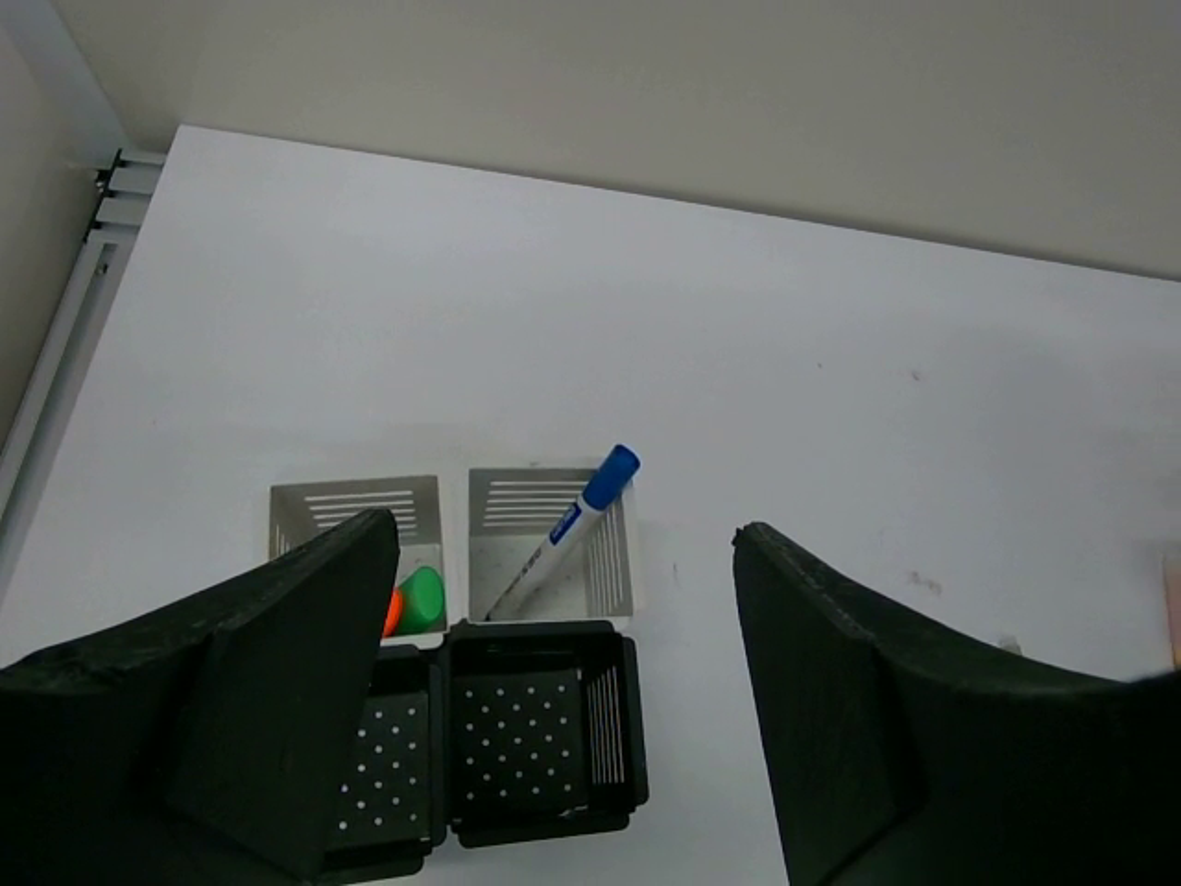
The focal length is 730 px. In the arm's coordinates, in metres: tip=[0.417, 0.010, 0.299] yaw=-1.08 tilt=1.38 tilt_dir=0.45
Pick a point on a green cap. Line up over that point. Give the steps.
Green cap: pixel (425, 608)
Going straight down, the gripper lands at: (476, 723)
Error right in the image: about -0.031 m
Error up in the image: about 0.033 m
Image right, in the arm's axes = (cos(yaw), sin(yaw)) = (cos(-1.08), sin(-1.08)) = (0.471, -0.882)
Image up, in the arm's axes = (-sin(yaw), cos(yaw)) = (0.882, 0.471)
Move = error right * image right + error up * image up = -0.031 * (0.471, -0.882) + 0.033 * (0.882, 0.471) = (0.015, 0.043) m
Goal = tip + move = (0.417, 0.010) + (0.015, 0.043) = (0.432, 0.053) m
Distance to move = sqrt(0.015^2 + 0.043^2) = 0.046 m
Lined up already (within 0.02 m)? 0.046 >= 0.02, so no
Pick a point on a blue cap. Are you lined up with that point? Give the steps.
Blue cap: pixel (620, 466)
Going straight down, the gripper lands at: (476, 723)
Error right in the image: about 0.052 m
Error up in the image: about 0.100 m
Image right, in the arm's axes = (cos(yaw), sin(yaw)) = (cos(-1.08), sin(-1.08)) = (0.471, -0.882)
Image up, in the arm's axes = (-sin(yaw), cos(yaw)) = (0.882, 0.471)
Move = error right * image right + error up * image up = 0.052 * (0.471, -0.882) + 0.100 * (0.882, 0.471) = (0.113, 0.001) m
Goal = tip + move = (0.417, 0.010) + (0.113, 0.001) = (0.530, 0.011) m
Distance to move = sqrt(0.113^2 + 0.001^2) = 0.113 m
Lined up (within 0.02 m)? 0.113 >= 0.02, so no
